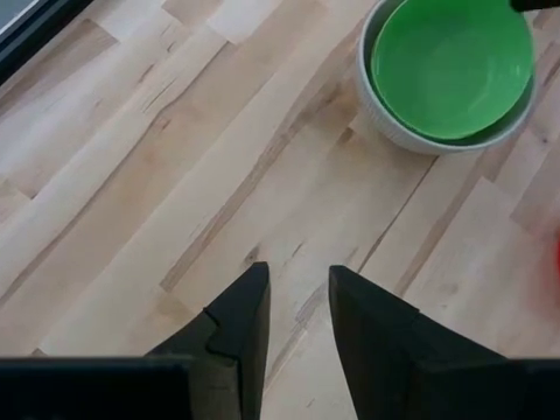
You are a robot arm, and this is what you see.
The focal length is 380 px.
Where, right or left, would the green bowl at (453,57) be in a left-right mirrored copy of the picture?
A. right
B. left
B
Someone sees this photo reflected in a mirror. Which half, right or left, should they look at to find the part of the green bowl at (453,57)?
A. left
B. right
A
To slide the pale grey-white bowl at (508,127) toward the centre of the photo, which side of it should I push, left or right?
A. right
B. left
A
